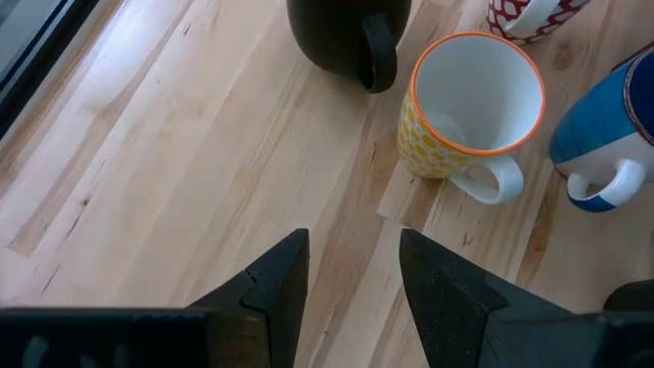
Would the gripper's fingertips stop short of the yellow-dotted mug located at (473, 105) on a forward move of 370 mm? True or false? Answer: False
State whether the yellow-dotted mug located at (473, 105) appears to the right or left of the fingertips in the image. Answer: Right
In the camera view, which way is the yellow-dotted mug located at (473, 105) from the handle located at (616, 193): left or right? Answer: Left
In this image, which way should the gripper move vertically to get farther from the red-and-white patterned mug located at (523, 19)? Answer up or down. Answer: Down
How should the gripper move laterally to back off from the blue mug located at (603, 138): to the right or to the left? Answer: Left
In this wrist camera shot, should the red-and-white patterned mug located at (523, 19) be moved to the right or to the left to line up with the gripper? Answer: Left
